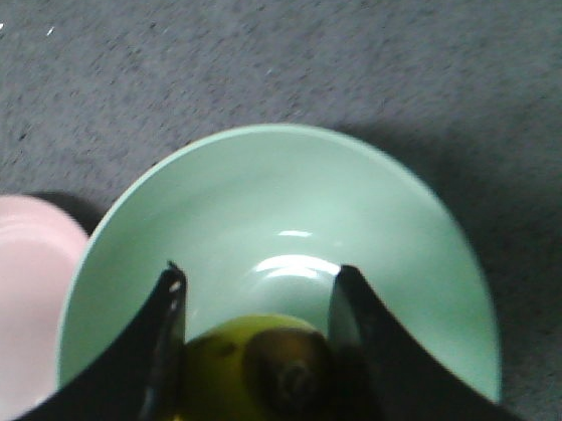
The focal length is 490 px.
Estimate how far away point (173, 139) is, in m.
0.36
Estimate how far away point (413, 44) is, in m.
0.33
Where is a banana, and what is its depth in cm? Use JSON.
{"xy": [261, 366], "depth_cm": 8.4}
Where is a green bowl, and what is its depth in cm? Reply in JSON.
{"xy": [258, 209], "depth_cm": 29.2}
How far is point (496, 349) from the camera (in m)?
0.18
